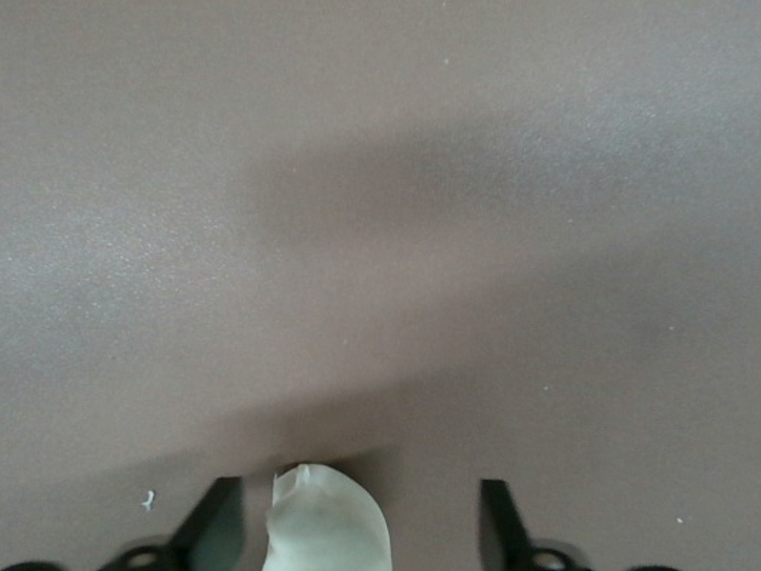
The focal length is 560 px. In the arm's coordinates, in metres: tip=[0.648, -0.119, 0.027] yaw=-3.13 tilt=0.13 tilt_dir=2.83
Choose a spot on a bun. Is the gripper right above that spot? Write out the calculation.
Bun: pixel (321, 567)
Going straight down, the gripper lands at: (359, 523)
Error right in the image ≈ -0.011 m
Error up in the image ≈ -0.007 m
Image right, in the arm's axes = (cos(yaw), sin(yaw)) = (cos(-3.13), sin(-3.13)) = (-1.000, -0.012)
Image up, in the arm's axes = (-sin(yaw), cos(yaw)) = (0.012, -1.000)
Move = error right × image right + error up × image up = -0.011 × (-1.000, -0.012) + (-0.007) × (0.012, -1.000) = (0.011, 0.007) m
New position = tip + move = (0.648, -0.119) + (0.011, 0.007) = (0.659, -0.112) m
Length of the move = √(0.011² + 0.007²) = 0.013 m
Lined up (within 0.02 m)? 0.013 < 0.02, so yes
